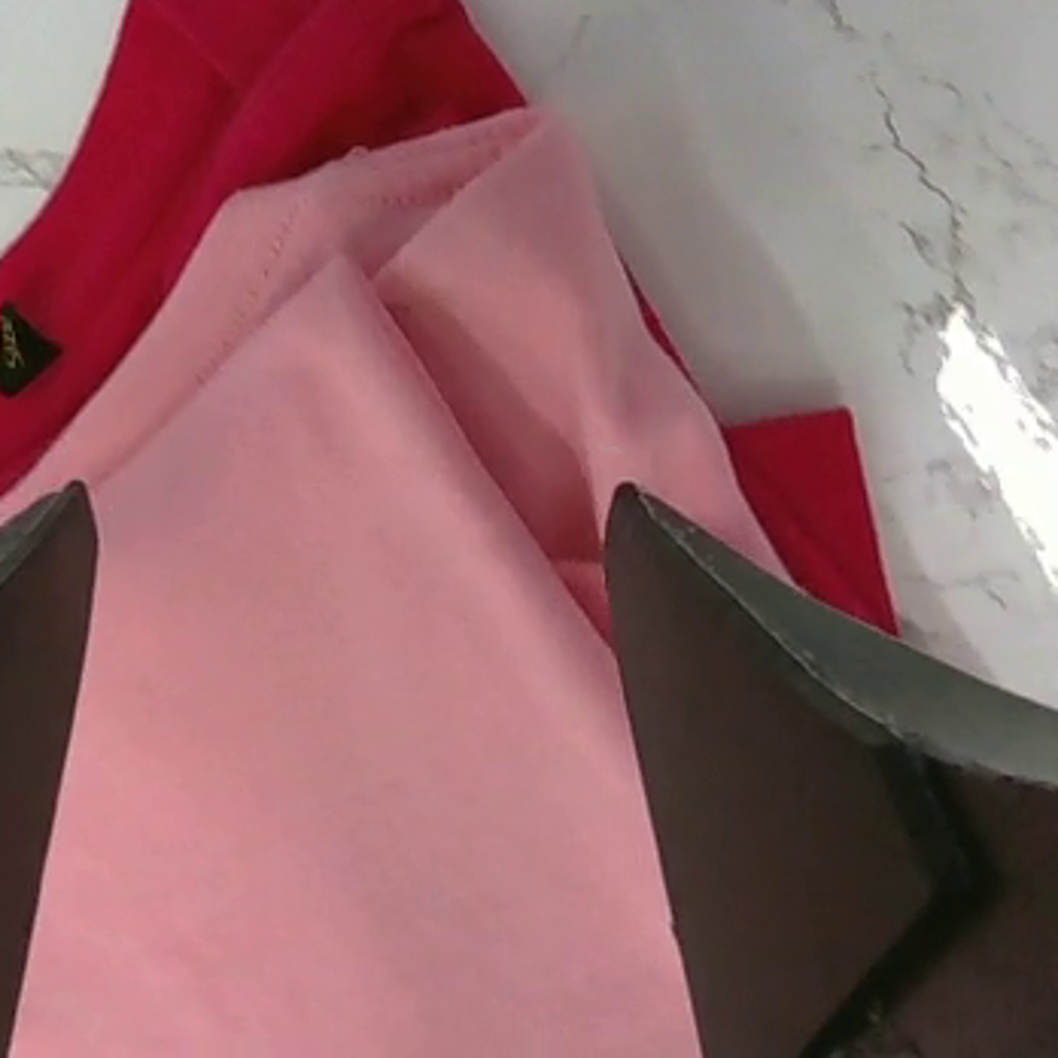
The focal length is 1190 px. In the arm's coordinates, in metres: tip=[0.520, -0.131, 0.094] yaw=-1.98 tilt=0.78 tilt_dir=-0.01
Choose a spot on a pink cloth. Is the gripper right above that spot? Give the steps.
Pink cloth: pixel (351, 849)
Spot straight below the gripper: (415, 471)
Gap right in the picture ≈ -0.016 m
Gap up in the picture ≈ -0.072 m
Picture right, in the arm's axes = (cos(yaw), sin(yaw)) = (cos(-1.98), sin(-1.98)) = (-0.398, -0.917)
Picture up, in the arm's axes = (-sin(yaw), cos(yaw)) = (0.917, -0.398)
Move = gap right × picture right + gap up × picture up = -0.016 × (-0.398, -0.917) + (-0.072) × (0.917, -0.398) = (-0.060, 0.043) m
Target = tip + move = (0.520, -0.131) + (-0.060, 0.043) = (0.460, -0.088) m
Length of the move = √((-0.060)² + 0.043²) = 0.074 m
Lined up (within 0.02 m)? 0.074 ≥ 0.02, so no
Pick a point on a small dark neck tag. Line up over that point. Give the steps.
Small dark neck tag: pixel (19, 354)
Spot straight below the gripper: (415, 471)
Gap right in the picture ≈ -0.096 m
Gap up in the picture ≈ 0.007 m
Picture right, in the arm's axes = (cos(yaw), sin(yaw)) = (cos(-1.98), sin(-1.98)) = (-0.398, -0.917)
Picture up, in the arm's axes = (-sin(yaw), cos(yaw)) = (0.917, -0.398)
Move = gap right × picture right + gap up × picture up = -0.096 × (-0.398, -0.917) + 0.007 × (0.917, -0.398) = (0.045, 0.085) m
Target = tip + move = (0.520, -0.131) + (0.045, 0.085) = (0.565, -0.046) m
Length of the move = √(0.045² + 0.085²) = 0.096 m
Lined up to begin with (within 0.02 m)? 0.096 ≥ 0.02, so no
